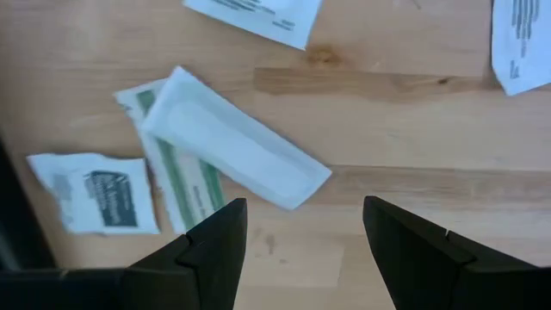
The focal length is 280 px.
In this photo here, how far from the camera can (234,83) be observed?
12.4 centimetres

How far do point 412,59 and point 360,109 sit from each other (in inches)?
1.18

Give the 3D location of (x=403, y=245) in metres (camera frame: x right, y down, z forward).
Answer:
(0.035, 0.025, 0.078)

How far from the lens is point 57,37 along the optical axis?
11.5 cm

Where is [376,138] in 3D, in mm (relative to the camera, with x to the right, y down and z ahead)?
(49, -10, 137)

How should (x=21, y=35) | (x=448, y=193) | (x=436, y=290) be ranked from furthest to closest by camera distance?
1. (x=448, y=193)
2. (x=21, y=35)
3. (x=436, y=290)

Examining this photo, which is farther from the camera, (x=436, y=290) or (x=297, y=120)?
(x=297, y=120)

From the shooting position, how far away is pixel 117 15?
11.1 centimetres

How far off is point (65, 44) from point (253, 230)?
0.417 feet

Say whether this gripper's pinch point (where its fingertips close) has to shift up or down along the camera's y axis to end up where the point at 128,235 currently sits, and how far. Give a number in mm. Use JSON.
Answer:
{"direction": "down", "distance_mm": 27}

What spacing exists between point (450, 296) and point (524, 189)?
5.28 inches

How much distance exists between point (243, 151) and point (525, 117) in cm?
13.6

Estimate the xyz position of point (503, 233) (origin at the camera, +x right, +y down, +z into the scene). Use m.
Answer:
(0.135, 0.045, 0.166)

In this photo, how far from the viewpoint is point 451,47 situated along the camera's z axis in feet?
0.38

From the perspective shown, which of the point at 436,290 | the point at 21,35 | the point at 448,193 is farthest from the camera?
the point at 448,193

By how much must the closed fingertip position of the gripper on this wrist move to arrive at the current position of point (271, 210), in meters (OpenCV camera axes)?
(-0.014, 0.010, 0.048)

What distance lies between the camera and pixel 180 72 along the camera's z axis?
4.75 inches

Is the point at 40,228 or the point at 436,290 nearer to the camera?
the point at 436,290

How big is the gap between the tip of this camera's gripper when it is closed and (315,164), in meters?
0.04

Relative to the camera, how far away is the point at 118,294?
3.6 cm

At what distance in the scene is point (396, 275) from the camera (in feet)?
0.27

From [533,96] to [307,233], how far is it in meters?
0.13

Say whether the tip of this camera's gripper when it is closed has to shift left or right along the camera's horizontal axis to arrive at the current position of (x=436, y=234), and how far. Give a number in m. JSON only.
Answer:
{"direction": "right", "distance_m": 0.031}

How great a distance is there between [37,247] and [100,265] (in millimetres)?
35

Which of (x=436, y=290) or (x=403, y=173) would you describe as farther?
(x=403, y=173)

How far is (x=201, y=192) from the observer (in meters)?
0.15

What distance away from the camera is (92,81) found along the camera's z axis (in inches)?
4.87
